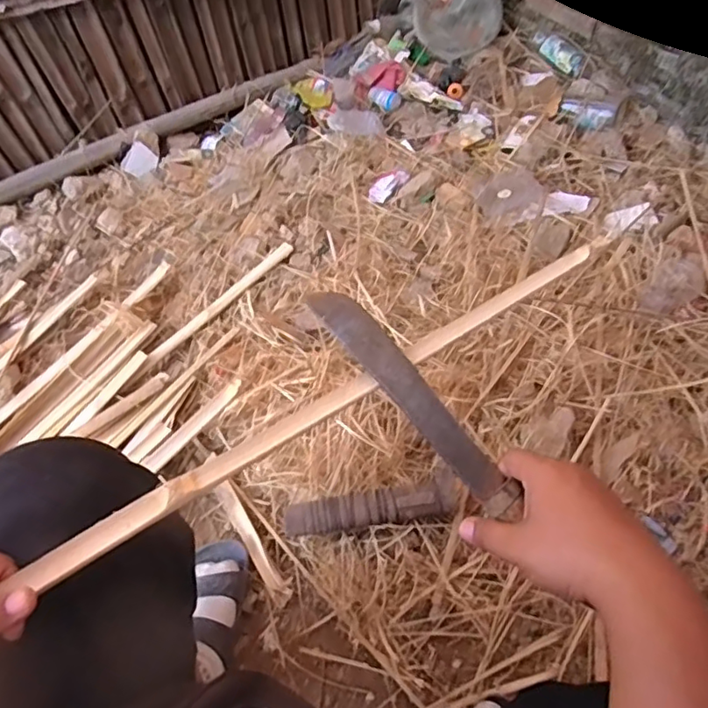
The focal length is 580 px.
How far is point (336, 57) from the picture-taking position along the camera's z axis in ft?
4.66

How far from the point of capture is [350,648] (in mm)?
729

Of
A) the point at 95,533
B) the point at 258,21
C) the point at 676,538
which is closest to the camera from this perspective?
the point at 95,533

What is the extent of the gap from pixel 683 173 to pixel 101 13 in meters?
1.14

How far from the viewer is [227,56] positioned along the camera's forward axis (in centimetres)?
130.6

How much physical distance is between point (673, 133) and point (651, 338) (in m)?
0.56

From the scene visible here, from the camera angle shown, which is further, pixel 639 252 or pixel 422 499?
pixel 639 252

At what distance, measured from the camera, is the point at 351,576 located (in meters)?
0.76

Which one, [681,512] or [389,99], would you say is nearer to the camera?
[681,512]

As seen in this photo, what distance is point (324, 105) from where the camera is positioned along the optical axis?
4.338ft

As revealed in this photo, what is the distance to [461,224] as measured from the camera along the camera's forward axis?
1071 mm

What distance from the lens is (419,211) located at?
3.616 ft

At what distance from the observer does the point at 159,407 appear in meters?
0.92

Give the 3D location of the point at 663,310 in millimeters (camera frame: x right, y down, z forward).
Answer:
(482, -67, 899)

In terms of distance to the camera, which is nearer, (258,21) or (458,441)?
(458,441)

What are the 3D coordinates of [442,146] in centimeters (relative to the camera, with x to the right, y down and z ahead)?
(18.7, -43.6, 121.6)

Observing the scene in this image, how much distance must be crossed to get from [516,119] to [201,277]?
74.2cm

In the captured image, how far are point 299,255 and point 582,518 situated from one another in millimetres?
804

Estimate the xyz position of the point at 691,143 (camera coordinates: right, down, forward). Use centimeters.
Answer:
(67.2, -41.9, 115.0)

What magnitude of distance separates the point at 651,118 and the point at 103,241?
1.15 meters

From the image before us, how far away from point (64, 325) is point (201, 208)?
0.36m

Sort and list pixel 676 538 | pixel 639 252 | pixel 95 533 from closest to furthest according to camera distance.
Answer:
pixel 95 533 → pixel 676 538 → pixel 639 252

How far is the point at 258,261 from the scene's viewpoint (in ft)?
3.58
